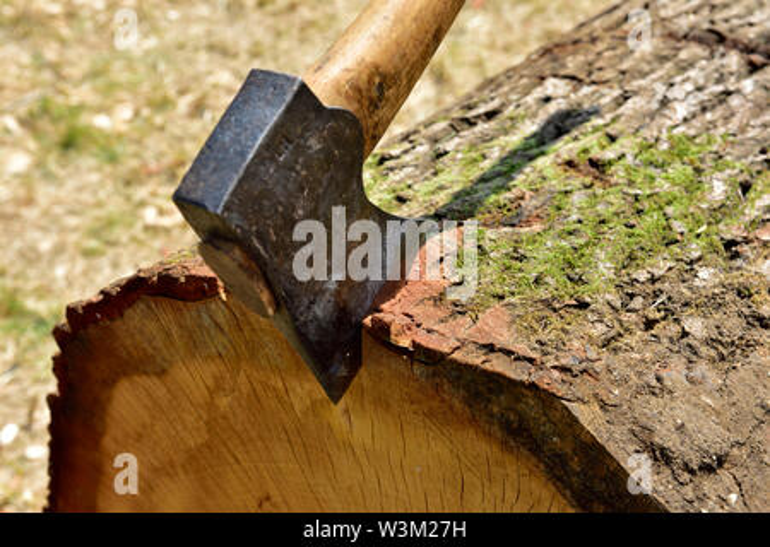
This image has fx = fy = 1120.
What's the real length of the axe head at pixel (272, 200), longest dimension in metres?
0.171 meters
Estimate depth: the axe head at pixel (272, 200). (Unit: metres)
0.568 meters
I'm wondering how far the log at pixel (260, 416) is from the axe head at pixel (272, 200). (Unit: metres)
0.175 meters
